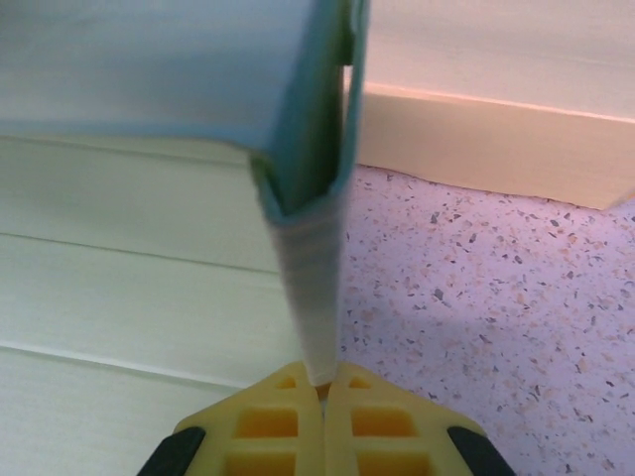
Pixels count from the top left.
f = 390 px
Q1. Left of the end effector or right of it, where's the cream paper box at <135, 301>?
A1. Left

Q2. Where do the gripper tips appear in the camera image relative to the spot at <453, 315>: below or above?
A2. Below

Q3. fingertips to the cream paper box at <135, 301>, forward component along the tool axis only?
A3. 0.042 m

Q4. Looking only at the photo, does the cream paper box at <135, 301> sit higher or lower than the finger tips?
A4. Higher

